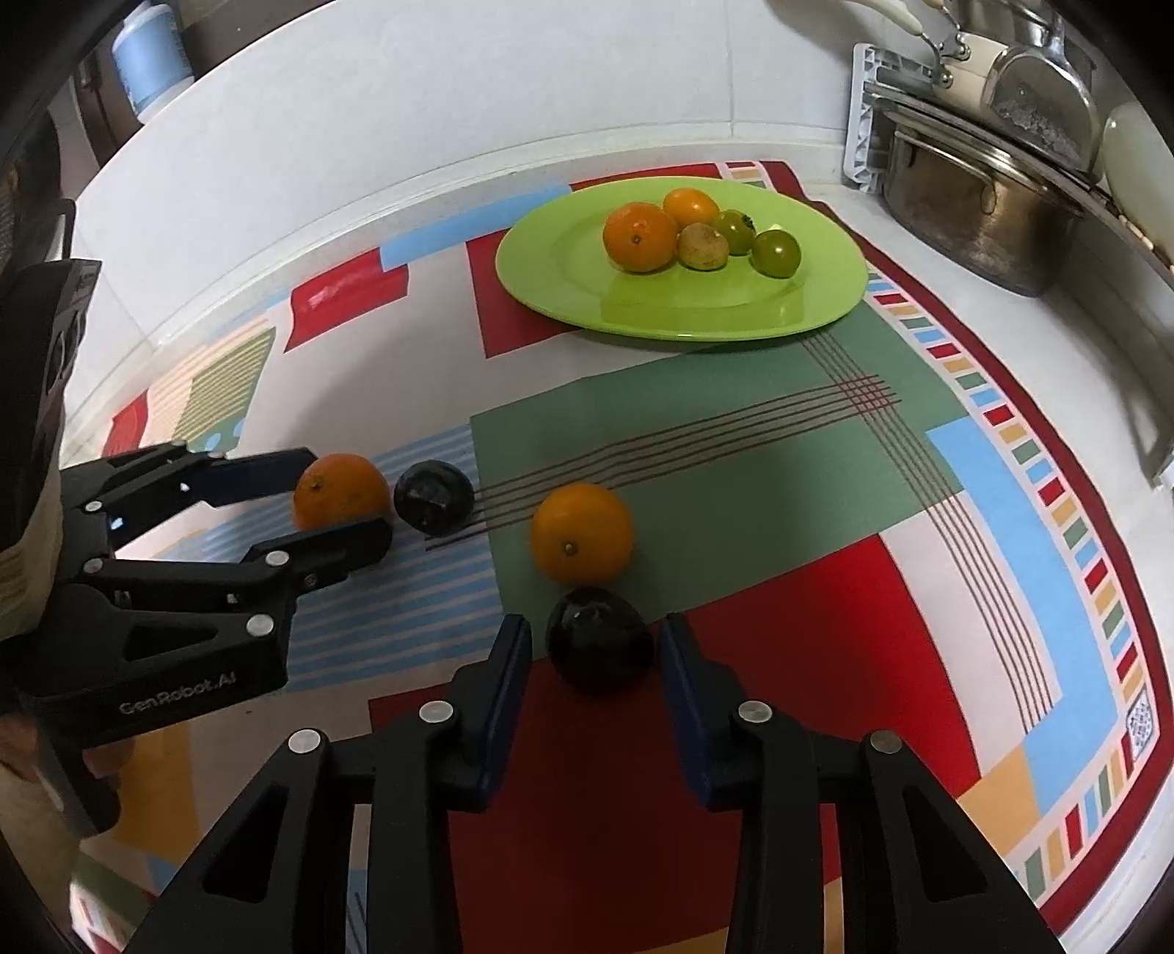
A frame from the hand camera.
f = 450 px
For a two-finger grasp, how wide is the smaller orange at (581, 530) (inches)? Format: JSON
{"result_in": 1.2}
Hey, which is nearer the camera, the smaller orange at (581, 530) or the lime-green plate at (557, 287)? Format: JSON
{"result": "smaller orange"}
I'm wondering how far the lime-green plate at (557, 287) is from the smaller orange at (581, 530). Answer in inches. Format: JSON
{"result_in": 6.1}
